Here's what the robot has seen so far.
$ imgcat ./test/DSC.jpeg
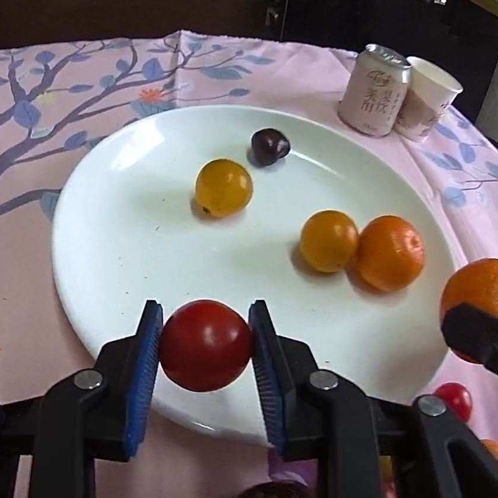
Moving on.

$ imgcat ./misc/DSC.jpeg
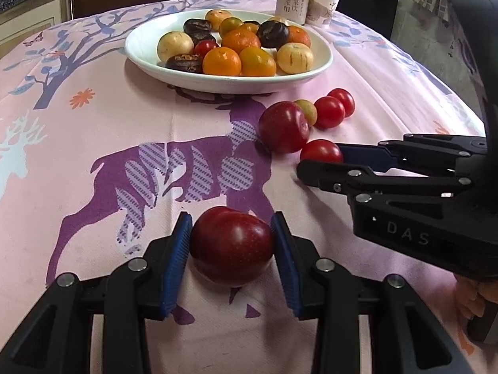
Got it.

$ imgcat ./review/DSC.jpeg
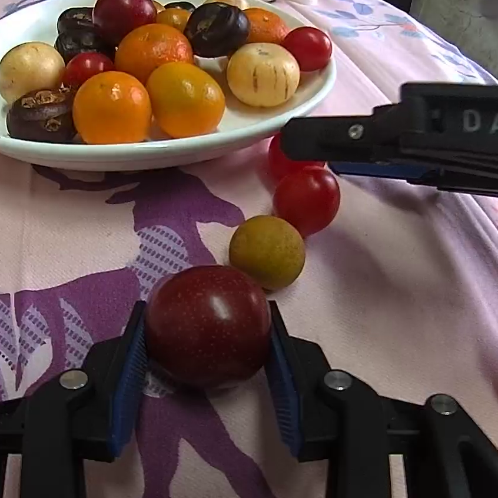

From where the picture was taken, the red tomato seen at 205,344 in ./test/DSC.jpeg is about 4.1 inches away.
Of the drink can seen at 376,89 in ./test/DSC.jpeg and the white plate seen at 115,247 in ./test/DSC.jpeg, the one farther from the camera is the drink can.
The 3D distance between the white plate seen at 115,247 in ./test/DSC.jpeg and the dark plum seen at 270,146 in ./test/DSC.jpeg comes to 5.6 inches.
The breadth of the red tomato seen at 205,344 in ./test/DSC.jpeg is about 1.1 inches.
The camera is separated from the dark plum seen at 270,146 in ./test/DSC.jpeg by 10.8 inches.
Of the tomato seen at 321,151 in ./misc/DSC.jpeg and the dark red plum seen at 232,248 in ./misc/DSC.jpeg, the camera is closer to the dark red plum.
